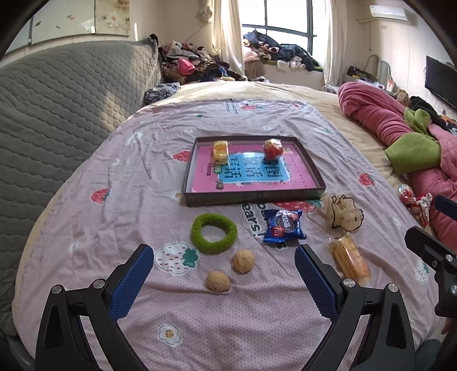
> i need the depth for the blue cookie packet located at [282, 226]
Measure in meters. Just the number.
0.285
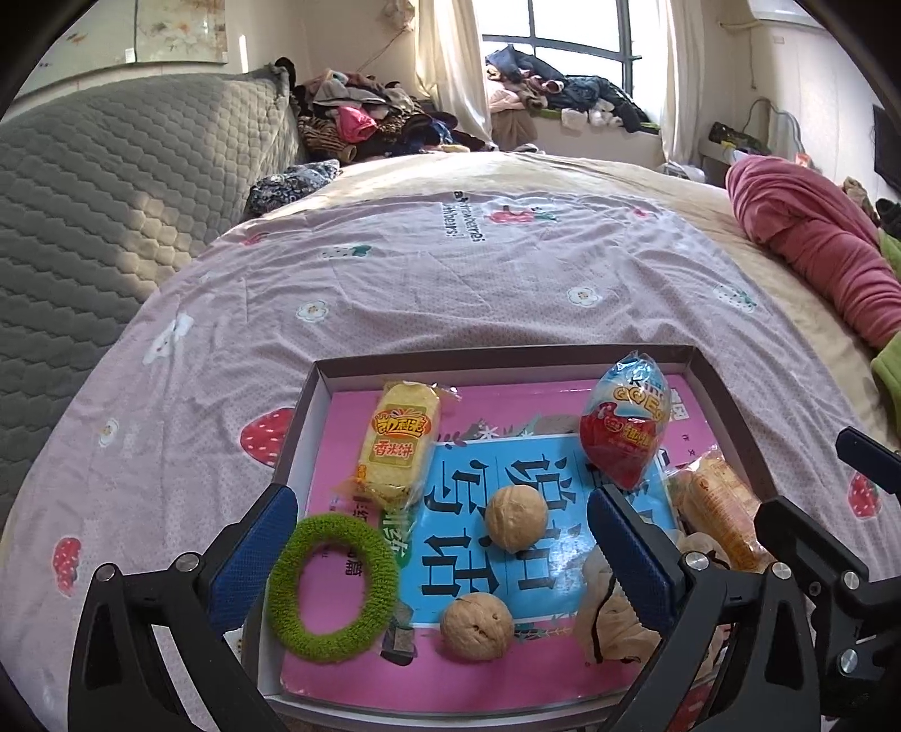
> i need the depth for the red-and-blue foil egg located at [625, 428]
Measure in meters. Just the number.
0.170
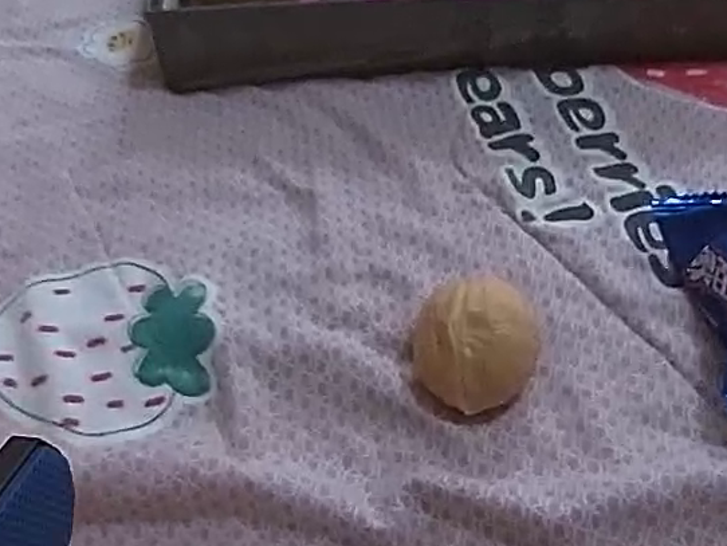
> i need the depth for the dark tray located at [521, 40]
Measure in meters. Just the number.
0.308
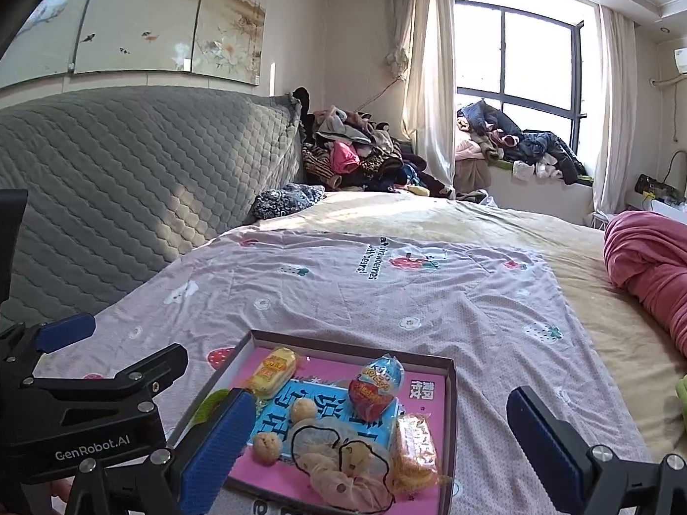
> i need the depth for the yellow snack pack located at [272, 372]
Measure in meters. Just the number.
0.369
